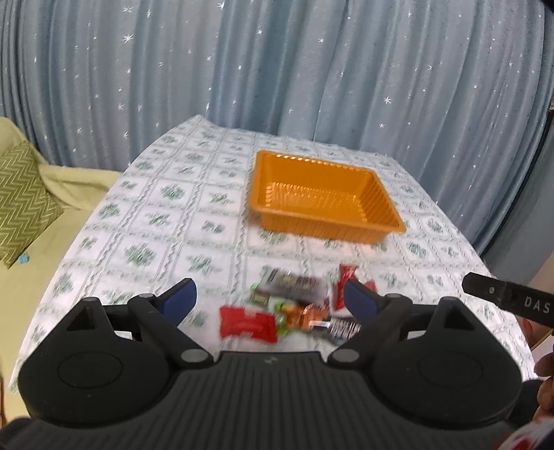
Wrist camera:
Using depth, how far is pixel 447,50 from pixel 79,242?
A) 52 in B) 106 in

A

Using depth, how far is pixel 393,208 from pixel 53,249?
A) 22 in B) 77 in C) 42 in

C

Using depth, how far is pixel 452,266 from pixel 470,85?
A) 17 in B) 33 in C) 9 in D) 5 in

B

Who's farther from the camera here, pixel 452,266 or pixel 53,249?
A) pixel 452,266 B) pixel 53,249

B

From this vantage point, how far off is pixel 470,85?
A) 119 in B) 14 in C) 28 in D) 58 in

C

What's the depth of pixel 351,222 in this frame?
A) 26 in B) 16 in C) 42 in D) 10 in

B

